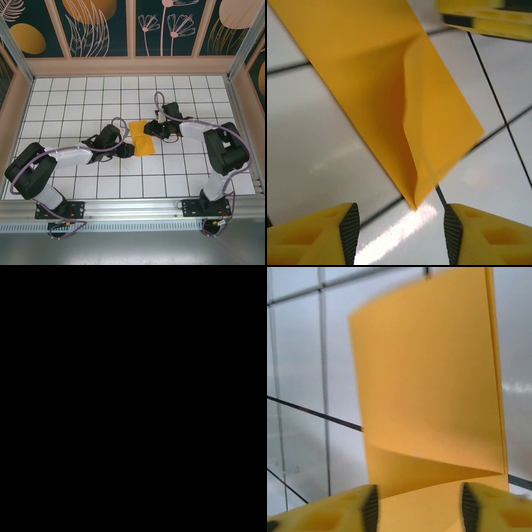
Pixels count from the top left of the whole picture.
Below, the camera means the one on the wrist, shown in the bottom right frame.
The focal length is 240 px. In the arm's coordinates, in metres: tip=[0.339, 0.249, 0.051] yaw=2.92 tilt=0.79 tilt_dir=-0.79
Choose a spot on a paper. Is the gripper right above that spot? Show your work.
Paper: pixel (427, 393)
Where the gripper would land: (464, 472)
Error right in the picture ≈ -0.020 m
Error up in the picture ≈ 0.040 m
Picture right, in the arm's axes = (cos(yaw), sin(yaw)) = (cos(2.92), sin(2.92)) = (-0.976, 0.220)
Picture up, in the arm's axes = (-sin(yaw), cos(yaw)) = (-0.220, -0.976)
Move = error right × picture right + error up × picture up = -0.020 × (-0.976, 0.220) + 0.040 × (-0.220, -0.976) = (0.011, -0.043) m
Goal = tip + move = (0.339, 0.249) + (0.011, -0.043) = (0.350, 0.206) m
Distance to move = √(0.011² + (-0.043)²) = 0.044 m
Lined up (within 0.02 m)? 0.044 ≥ 0.02, so no
